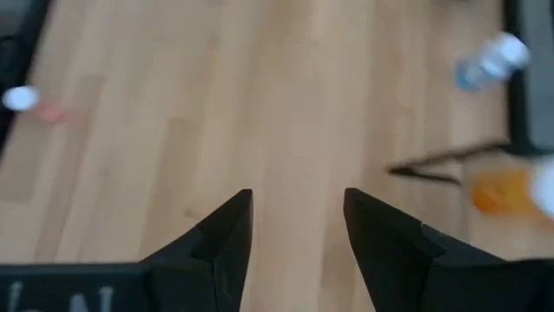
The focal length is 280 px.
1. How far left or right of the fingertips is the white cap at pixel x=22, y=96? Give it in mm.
Left 297 millimetres
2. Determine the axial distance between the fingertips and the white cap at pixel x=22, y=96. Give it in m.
0.216 metres
